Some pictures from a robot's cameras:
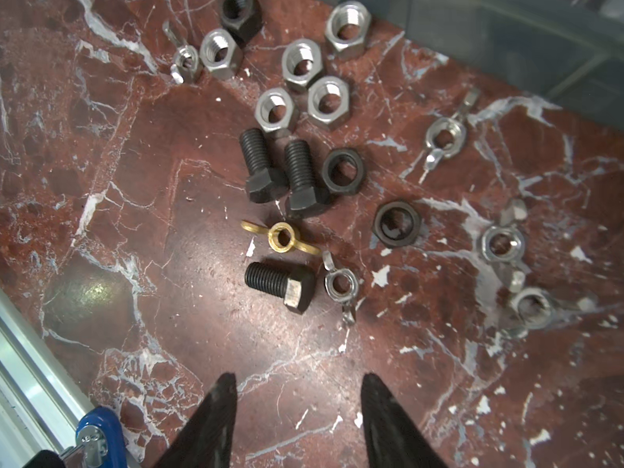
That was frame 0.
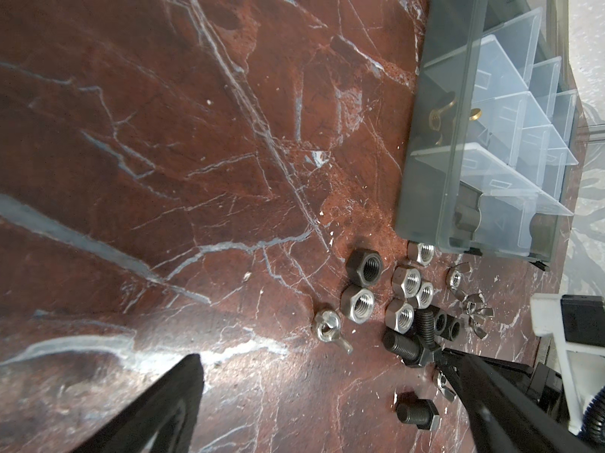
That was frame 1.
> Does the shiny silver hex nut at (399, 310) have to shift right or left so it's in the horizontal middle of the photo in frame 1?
left
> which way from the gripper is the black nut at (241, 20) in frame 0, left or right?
left
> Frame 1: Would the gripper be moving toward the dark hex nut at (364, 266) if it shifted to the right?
yes
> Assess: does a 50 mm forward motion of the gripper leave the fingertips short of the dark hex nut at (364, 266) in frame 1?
yes
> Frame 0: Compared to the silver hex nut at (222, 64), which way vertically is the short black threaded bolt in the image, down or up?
down
